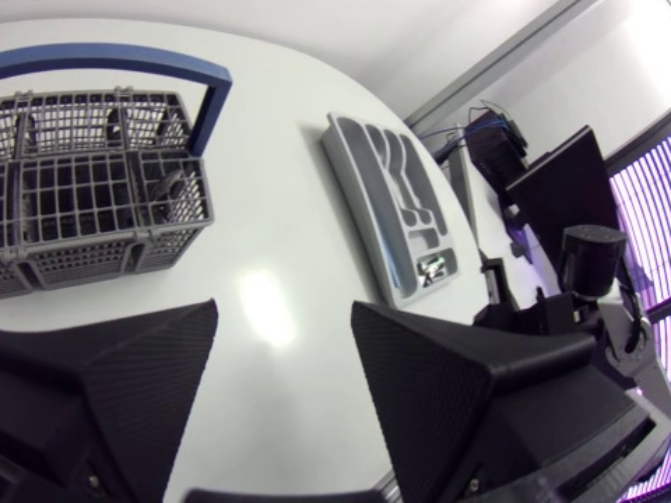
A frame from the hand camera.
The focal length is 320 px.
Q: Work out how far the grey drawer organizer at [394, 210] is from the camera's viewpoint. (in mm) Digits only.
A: 563
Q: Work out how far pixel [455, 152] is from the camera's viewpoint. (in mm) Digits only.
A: 1322
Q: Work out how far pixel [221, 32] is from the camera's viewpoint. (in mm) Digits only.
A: 523
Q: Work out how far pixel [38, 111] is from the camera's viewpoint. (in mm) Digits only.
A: 149
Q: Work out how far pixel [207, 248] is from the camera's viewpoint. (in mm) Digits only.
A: 348
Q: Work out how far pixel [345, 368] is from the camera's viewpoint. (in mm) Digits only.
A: 420
